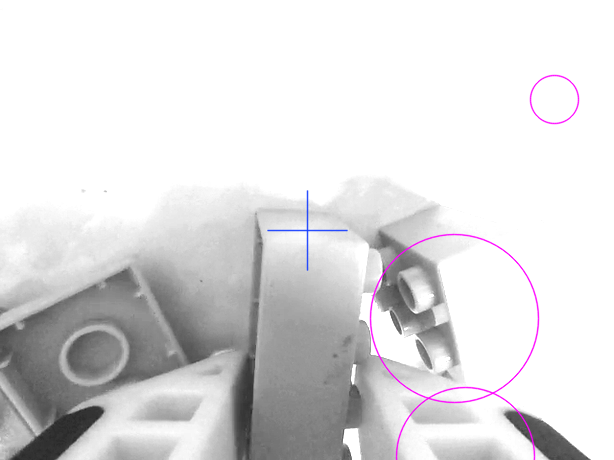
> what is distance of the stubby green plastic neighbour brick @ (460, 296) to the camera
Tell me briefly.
7.3 cm.
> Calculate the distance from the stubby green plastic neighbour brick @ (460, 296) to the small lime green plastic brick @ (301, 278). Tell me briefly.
Close to 3.2 cm.
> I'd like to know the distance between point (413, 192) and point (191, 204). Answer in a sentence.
That's roughly 5.7 cm.
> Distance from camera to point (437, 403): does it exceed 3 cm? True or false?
true
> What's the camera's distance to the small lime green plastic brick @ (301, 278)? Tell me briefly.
About 6.7 cm.
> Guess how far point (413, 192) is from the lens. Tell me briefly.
Maybe 10.0 cm.
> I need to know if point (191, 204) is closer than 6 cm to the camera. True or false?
false
